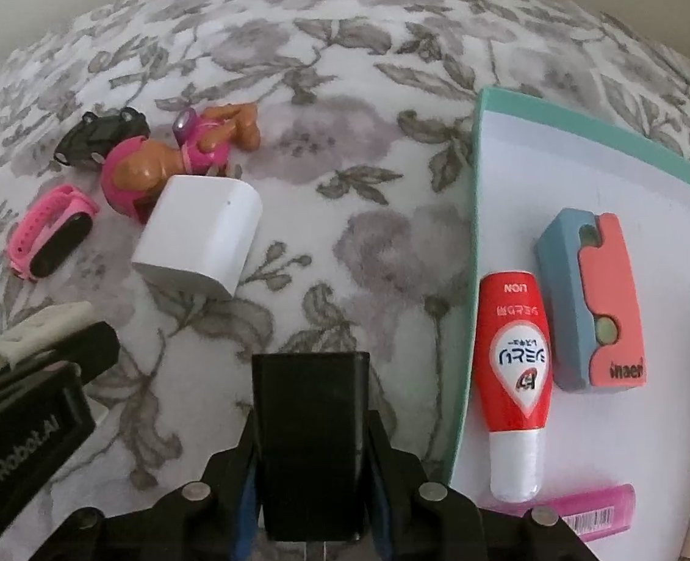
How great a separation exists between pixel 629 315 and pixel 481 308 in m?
0.062

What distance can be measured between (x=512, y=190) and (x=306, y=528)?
0.155 m

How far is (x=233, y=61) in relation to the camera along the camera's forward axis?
8.42 inches

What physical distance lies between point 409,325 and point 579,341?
64 millimetres

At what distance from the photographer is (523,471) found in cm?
9.9

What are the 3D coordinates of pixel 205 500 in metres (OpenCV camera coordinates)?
(-0.030, 0.047, 0.067)

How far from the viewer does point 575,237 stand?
12.6 cm

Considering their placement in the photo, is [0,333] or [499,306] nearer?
[499,306]

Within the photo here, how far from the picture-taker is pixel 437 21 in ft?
0.731

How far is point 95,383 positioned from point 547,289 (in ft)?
0.635

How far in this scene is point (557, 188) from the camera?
15.6 centimetres

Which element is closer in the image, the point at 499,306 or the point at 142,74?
the point at 499,306

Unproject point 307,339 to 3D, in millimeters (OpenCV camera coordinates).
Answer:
(-14, 22, 140)

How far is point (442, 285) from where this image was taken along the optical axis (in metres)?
0.145

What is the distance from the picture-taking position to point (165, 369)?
0.451ft

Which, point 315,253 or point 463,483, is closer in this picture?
point 463,483

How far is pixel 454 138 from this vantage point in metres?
0.174

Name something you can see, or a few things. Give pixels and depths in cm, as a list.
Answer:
- black charger block (310, 442): 8.6 cm
- teal-rimmed white tray (476, 185): 12.6 cm
